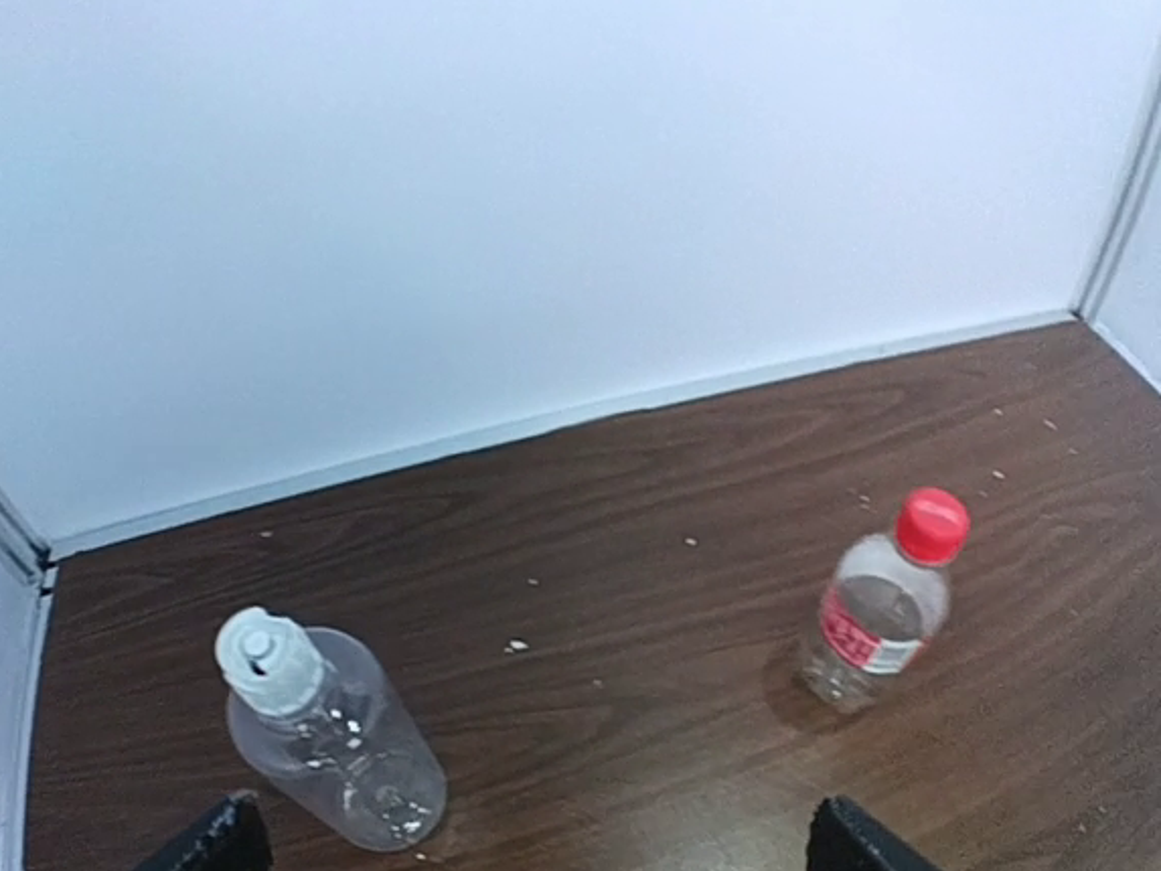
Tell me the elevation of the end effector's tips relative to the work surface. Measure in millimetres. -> The tool tip's height over the work surface is 268 millimeters.
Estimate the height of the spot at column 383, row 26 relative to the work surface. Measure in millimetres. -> The spot at column 383, row 26 is 311 millimeters above the work surface.
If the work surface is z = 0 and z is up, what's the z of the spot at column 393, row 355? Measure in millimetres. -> The spot at column 393, row 355 is 82 millimeters above the work surface.
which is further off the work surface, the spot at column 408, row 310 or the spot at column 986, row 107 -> The one that's higher is the spot at column 986, row 107.
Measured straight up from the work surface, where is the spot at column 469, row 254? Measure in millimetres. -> Relative to the work surface, the height of the spot at column 469, row 254 is 148 millimeters.
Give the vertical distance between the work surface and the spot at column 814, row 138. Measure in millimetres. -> Relative to the work surface, the height of the spot at column 814, row 138 is 204 millimeters.
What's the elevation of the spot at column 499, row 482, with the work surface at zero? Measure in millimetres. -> Relative to the work surface, the height of the spot at column 499, row 482 is 0 millimeters.
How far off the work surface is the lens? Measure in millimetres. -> The camera is 372 millimeters above the work surface.
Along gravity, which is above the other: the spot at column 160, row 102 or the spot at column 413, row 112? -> The one that's higher is the spot at column 160, row 102.
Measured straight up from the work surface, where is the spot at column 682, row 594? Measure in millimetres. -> Relative to the work surface, the height of the spot at column 682, row 594 is 0 millimeters.
